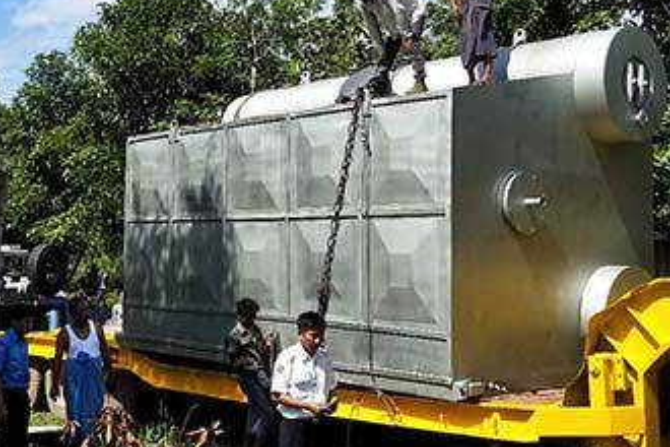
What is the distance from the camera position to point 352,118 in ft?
31.5

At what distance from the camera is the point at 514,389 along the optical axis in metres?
9.03

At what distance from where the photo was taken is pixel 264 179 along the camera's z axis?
1054 centimetres

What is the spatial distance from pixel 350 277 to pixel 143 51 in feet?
46.0

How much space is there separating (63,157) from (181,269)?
44.2ft

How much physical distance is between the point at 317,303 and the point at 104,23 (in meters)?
15.2

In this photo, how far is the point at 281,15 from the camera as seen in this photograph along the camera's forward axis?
22.6 m

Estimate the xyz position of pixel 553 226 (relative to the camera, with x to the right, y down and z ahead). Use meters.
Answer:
(1.74, 0.02, 9.42)

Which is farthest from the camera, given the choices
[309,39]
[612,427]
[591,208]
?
[309,39]

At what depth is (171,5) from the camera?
23069mm

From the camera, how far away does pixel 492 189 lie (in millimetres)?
9011

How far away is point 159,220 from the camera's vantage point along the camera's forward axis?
11915 millimetres

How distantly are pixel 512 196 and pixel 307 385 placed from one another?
8.12 ft

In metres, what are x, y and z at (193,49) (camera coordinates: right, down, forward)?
(-2.86, -3.52, 23.15)

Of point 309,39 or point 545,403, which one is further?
point 309,39

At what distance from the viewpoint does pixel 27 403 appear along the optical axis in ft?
32.1

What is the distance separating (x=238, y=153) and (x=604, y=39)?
3.48 metres

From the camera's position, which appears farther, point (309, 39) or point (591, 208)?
point (309, 39)

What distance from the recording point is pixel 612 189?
10011 millimetres

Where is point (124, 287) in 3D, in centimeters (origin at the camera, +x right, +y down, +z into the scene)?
(-228, 70, 1241)

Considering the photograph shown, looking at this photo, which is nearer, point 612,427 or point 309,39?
point 612,427

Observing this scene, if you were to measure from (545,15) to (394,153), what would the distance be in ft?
20.6

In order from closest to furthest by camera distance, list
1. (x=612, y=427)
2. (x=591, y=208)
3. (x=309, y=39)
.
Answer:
1. (x=612, y=427)
2. (x=591, y=208)
3. (x=309, y=39)
